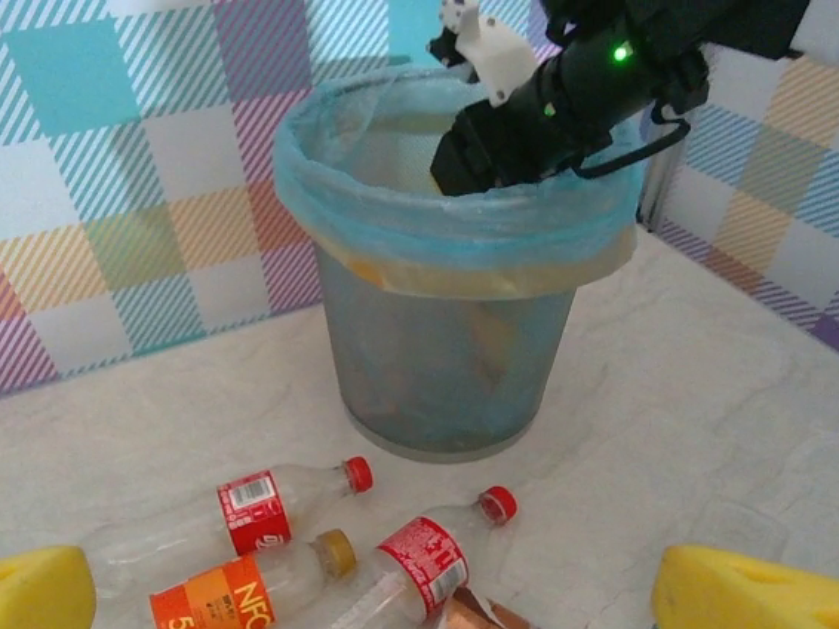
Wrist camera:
Pulling the orange-label bottle at column 215, row 611 toward the side edge of the photo it's closest to: left or right? Return JSON. Answer: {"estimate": "left"}
Which would be the incorrect pick if the instruction was 'take the one on the left in this view', the orange-label bottle at column 215, row 611 or the red-cap bottle at column 421, row 567? Return JSON. Answer: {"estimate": "the red-cap bottle"}
